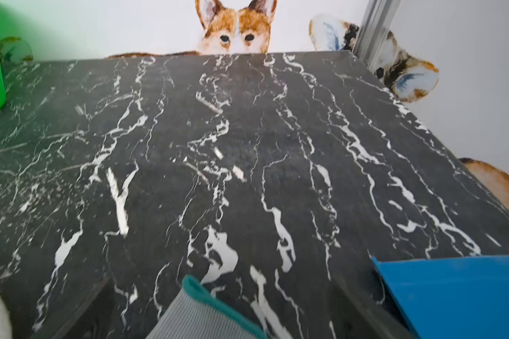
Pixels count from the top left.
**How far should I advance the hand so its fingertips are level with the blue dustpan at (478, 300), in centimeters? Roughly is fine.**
4cm

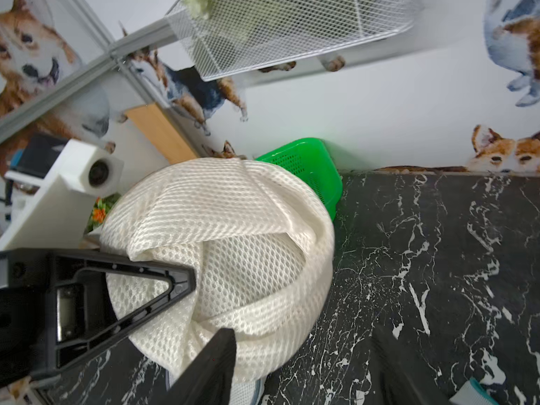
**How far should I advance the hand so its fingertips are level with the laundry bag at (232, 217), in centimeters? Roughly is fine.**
9cm

